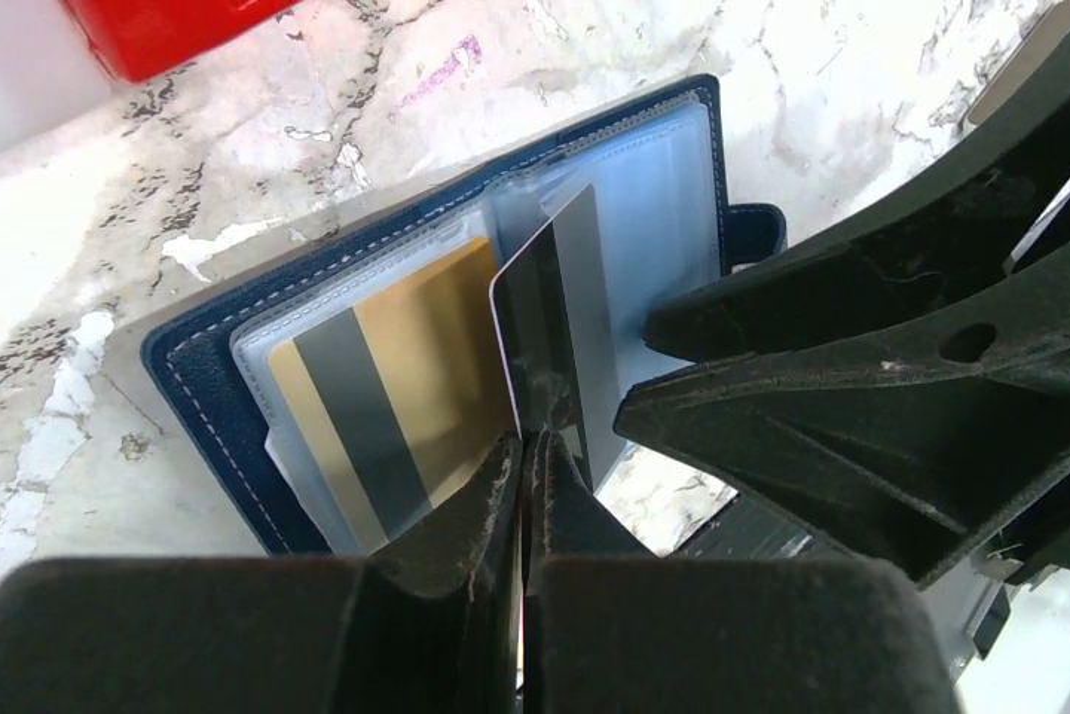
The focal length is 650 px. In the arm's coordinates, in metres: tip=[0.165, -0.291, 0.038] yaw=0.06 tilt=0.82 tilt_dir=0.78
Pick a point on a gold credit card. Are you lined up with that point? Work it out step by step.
Gold credit card: at (388, 375)
Spot straight below the gripper: (491, 420)
Offset right in the picture ≈ -0.027 m
Offset up in the picture ≈ 0.020 m
Picture right, in the arm's axes = (cos(yaw), sin(yaw)) = (cos(0.06), sin(0.06)) = (0.998, 0.060)
Picture up, in the arm's axes = (-sin(yaw), cos(yaw)) = (-0.060, 0.998)
Move = offset right * picture right + offset up * picture up = -0.027 * (0.998, 0.060) + 0.020 * (-0.060, 0.998) = (-0.028, 0.018) m
Goal = tip + move = (0.165, -0.291) + (-0.028, 0.018) = (0.137, -0.273) m
Distance to move = sqrt((-0.028)^2 + 0.018^2) = 0.033 m
Lined up (within 0.02 m)? 0.033 >= 0.02, so no
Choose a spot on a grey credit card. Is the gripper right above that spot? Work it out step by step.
Grey credit card: at (550, 308)
Spot straight below the gripper: (491, 420)
Offset right in the picture ≈ 0.014 m
Offset up in the picture ≈ 0.028 m
Picture right, in the arm's axes = (cos(yaw), sin(yaw)) = (cos(0.06), sin(0.06)) = (0.998, 0.060)
Picture up, in the arm's axes = (-sin(yaw), cos(yaw)) = (-0.060, 0.998)
Move = offset right * picture right + offset up * picture up = 0.014 * (0.998, 0.060) + 0.028 * (-0.060, 0.998) = (0.012, 0.029) m
Goal = tip + move = (0.165, -0.291) + (0.012, 0.029) = (0.177, -0.262) m
Distance to move = sqrt(0.012^2 + 0.029^2) = 0.031 m
Lined up (within 0.02 m)? 0.031 >= 0.02, so no
